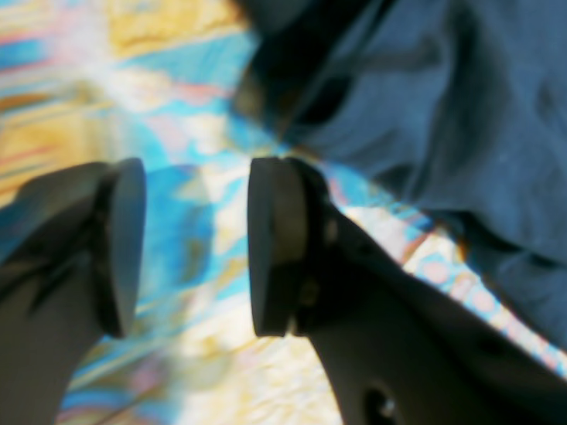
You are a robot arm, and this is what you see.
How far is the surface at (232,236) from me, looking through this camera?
0.144 m

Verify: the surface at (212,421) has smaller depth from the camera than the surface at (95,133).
no

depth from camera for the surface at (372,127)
0.161 m

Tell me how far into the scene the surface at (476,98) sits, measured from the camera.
0.180 m

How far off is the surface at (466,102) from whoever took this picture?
0.179 m

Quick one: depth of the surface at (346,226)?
0.093 m

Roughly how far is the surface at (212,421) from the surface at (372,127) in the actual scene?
0.120 m

